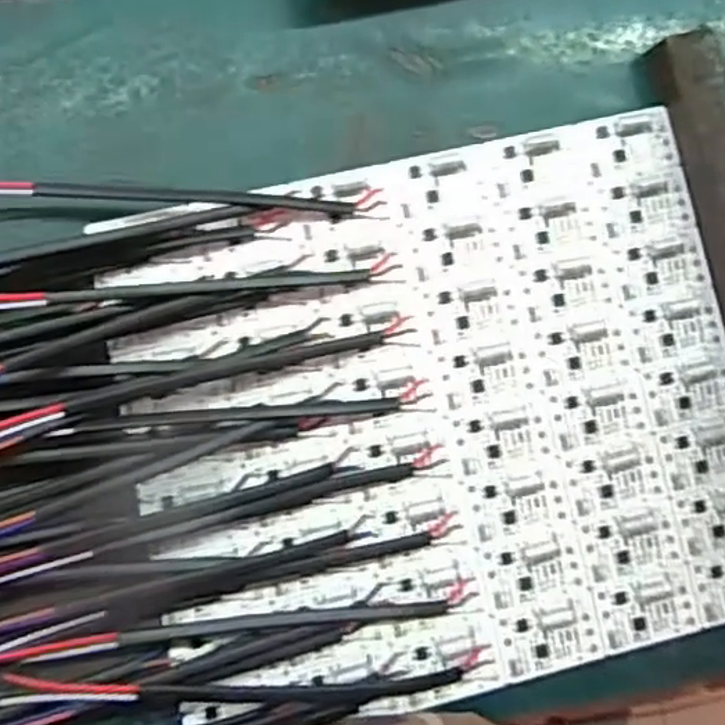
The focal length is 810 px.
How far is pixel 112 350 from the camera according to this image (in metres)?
0.304

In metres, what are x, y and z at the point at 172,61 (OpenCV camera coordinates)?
(-0.076, -0.120, 0.304)

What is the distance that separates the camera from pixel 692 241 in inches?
13.17

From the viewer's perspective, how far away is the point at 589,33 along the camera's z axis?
32.8 cm

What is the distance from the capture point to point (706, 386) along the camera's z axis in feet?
1.109

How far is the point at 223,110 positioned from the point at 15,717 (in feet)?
0.733

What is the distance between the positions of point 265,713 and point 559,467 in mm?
141

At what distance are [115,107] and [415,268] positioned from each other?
133 millimetres

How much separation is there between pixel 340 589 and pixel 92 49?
229 millimetres

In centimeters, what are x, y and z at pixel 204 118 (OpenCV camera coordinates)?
(-6.2, -9.7, 30.4)

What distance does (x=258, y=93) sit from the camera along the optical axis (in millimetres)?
307

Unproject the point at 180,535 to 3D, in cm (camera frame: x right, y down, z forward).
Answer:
(-6.8, 6.1, 30.9)

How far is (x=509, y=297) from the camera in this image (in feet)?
1.069

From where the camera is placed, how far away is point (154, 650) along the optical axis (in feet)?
1.020

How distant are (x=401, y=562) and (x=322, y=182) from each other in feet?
0.486

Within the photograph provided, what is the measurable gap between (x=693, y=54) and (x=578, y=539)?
7.70 inches

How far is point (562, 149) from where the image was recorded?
1.069ft

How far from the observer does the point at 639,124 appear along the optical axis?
0.327 meters
